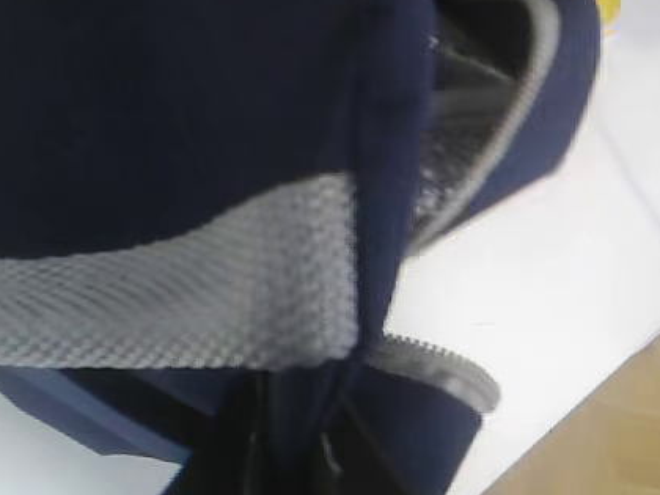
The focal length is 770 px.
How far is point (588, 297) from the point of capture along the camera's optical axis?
39.2 cm

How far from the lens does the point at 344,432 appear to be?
98 mm

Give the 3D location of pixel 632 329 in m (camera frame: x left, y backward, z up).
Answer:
(-0.153, -0.409, -0.041)

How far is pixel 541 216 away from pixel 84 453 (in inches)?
9.11

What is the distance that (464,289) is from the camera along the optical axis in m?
0.35

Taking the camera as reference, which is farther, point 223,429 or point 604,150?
point 604,150

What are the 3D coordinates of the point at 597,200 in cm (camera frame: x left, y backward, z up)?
(-13.1, -39.4, 2.3)

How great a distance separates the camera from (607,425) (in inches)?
59.43

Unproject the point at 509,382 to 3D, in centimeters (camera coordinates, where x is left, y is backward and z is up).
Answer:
(-8.2, -36.6, -6.2)

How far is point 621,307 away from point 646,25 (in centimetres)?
14.4

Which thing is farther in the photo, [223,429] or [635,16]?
[635,16]

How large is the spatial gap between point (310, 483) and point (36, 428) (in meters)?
0.19

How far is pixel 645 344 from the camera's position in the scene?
1.367 ft

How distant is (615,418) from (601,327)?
4.021ft

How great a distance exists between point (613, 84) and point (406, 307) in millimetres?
165

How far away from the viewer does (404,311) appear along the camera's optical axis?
33.3 cm

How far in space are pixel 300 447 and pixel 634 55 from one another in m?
0.37

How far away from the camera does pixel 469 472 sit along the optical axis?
35.4 cm

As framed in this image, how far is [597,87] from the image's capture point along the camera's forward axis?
1.284 feet

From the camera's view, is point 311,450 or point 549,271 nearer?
point 311,450

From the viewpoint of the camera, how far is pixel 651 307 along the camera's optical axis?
1.368 ft
